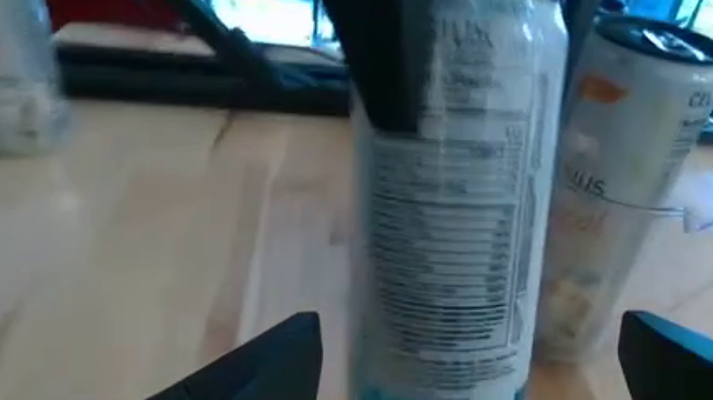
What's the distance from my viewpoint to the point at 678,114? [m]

0.191m

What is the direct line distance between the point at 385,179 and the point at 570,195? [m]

0.126m

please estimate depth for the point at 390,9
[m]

0.111m

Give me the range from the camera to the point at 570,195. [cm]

22.4cm

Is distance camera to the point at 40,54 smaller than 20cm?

No

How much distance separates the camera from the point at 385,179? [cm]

13.1cm

